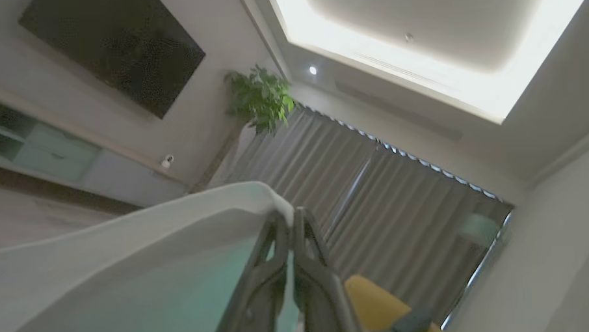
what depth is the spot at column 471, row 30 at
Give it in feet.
Roughly 7.2 feet

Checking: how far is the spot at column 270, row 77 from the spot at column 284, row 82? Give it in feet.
Roughly 0.6 feet

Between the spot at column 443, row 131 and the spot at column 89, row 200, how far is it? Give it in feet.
Roughly 11.0 feet

